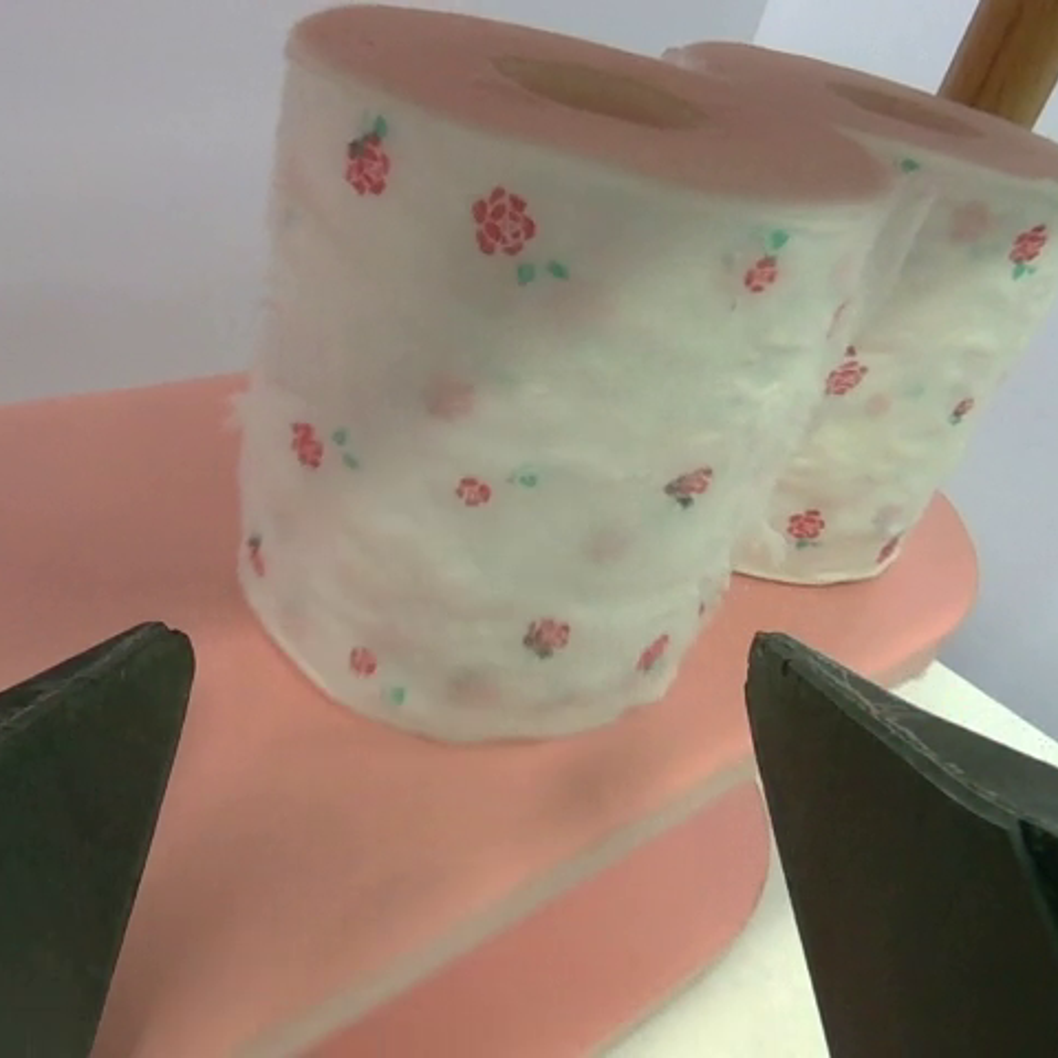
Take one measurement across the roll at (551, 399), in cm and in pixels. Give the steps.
Actual span ≈ 9.8 cm
Opposite edges: (264, 329), (786, 457)
Apparent span = √((786 - 264)² + (457 - 329)²) = 537 px
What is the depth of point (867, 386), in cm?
22.3
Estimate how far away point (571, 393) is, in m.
0.147
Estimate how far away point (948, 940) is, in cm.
8.2
